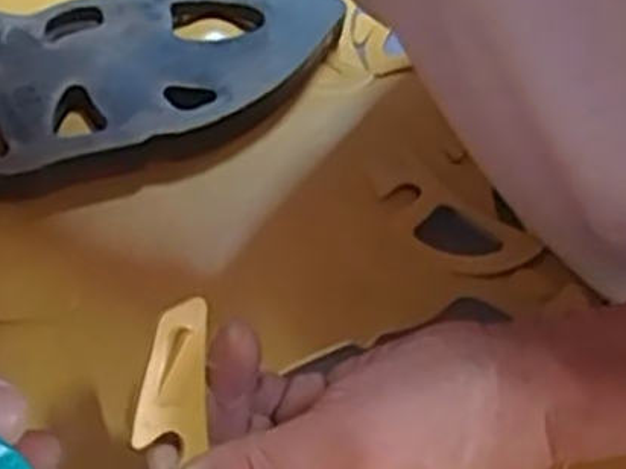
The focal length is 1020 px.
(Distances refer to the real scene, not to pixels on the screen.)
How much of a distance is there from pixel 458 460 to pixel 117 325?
17.0 centimetres

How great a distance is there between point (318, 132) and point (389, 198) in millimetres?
55

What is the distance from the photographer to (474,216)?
1.622 feet

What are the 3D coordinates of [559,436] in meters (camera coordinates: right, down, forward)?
(0.078, 0.065, 0.342)

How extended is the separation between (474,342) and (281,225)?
16.0 cm

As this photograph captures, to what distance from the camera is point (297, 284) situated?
466 millimetres

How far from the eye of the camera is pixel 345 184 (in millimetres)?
506

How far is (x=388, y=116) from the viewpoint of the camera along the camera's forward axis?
53.4cm

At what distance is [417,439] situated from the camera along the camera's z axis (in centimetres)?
32.2

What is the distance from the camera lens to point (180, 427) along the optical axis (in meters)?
0.33

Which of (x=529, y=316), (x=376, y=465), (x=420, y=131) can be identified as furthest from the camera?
(x=420, y=131)

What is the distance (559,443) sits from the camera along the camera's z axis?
344mm

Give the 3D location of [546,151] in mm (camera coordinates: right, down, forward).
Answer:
(75, -27, 346)

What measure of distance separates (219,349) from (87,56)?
224 millimetres

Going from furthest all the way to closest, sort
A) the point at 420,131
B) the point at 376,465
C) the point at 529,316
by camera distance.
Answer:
the point at 420,131 → the point at 529,316 → the point at 376,465

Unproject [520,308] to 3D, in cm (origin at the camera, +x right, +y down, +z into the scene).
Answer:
(8.9, 3.3, 46.1)

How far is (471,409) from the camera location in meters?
0.33

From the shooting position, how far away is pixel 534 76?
1.068ft

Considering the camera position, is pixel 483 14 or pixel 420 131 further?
pixel 420 131

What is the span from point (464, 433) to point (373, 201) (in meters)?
0.19

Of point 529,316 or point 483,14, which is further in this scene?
point 529,316

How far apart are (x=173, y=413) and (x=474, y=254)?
19.8 centimetres

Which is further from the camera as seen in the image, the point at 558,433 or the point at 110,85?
the point at 110,85
